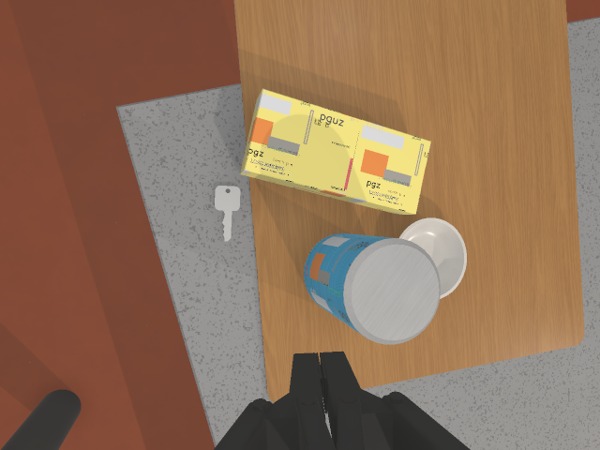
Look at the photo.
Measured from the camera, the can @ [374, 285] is 27 centimetres away.
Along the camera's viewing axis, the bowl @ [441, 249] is 41 centimetres out.
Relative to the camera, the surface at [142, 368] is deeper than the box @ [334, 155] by 67 centimetres.
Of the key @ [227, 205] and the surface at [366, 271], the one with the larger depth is the key @ [227, 205].
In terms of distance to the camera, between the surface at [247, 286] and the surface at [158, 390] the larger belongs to the surface at [158, 390].
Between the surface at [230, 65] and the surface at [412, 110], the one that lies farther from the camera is the surface at [230, 65].
